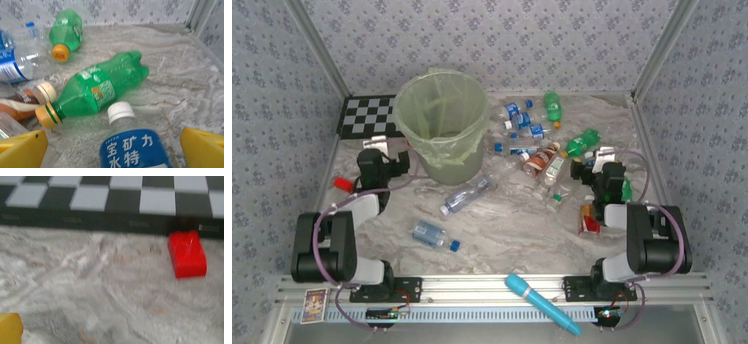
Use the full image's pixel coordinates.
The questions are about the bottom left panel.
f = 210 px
Query: I'm the arm. In my wrist camera, how far is the black-and-white chequered board at [120, 177] above or below where I'm pointing? Give it in mm. Roughly is fine.
Result: 35 mm up.
Query: What is the current distance between the fingertips and the small red block at [188, 253]? Give it in mm. Roughly is fine.
Result: Around 149 mm.
Query: What is the forward (approach-axis) distance from the jaw tips to the black-and-white chequered board at [120, 177]? Give it in mm. Roughly is fine.
Result: Around 213 mm.
